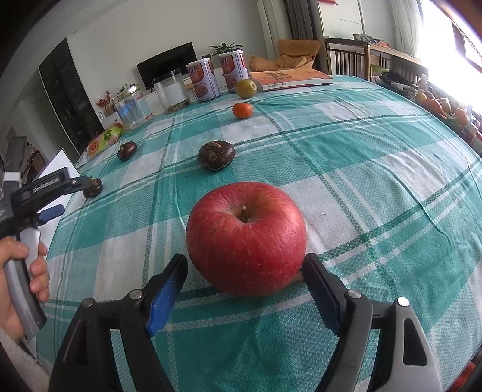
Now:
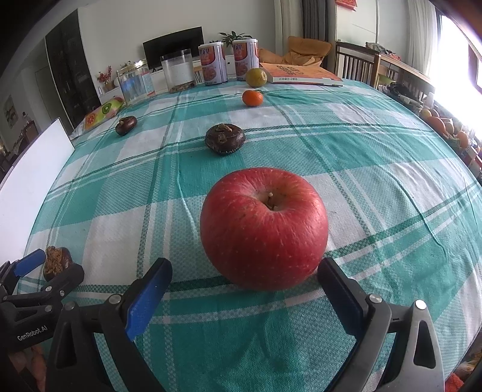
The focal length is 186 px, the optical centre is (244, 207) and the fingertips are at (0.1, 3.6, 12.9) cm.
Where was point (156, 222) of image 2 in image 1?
[158, 241]
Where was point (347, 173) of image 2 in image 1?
[338, 173]
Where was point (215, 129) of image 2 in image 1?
[205, 148]
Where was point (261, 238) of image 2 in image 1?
[230, 249]
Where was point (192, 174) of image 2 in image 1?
[188, 193]
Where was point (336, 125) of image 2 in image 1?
[325, 125]
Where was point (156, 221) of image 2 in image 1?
[157, 240]
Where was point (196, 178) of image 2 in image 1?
[191, 196]
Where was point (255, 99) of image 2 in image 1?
[245, 111]
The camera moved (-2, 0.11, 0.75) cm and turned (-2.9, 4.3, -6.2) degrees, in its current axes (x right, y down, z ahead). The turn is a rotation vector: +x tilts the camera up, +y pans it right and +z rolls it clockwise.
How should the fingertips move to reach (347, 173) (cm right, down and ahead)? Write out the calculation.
Same point in image 1: (338, 173)
Lens distortion: too large to triangulate
Depth by eye ≈ 16.6 cm
Right of the camera ≈ 10.6 cm
Down from the camera ≈ -3.4 cm
From the fingertips = (right, down, depth) - fingertips = (10.6, -3.4, 16.6) - (0.1, 3.6, 12.9) = (10.5, -7.0, 3.7) cm
Between the fingers? no
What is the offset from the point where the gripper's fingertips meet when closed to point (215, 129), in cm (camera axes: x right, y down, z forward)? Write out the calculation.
Same point in image 1: (205, 148)
Lens distortion: small
Corrected for the turn = (205, 148) rotated by (2.9, -4.3, 6.2) degrees = (197, 132)
Shift in x = 197 - 215 = -18 px
Pixels from centre = 197 - 244 = -47 px
Depth = (focal length · move right - pixels from centre · move ahead) / shift = (186 · (-2) - (-47) · 0.75) / (-18) = (-372 - (-35.25)) / (-18) = -336.75 / (-18) = 18.7 cm
Right of the camera ≈ -3.1 cm
Down from the camera ≈ -8.4 cm
From the fingertips = (right, down, depth) - fingertips = (-3.1, -8.4, 18.7) - (0.1, 3.6, 12.9) = (-3.2, -12.0, 5.8) cm
Between the fingers? no
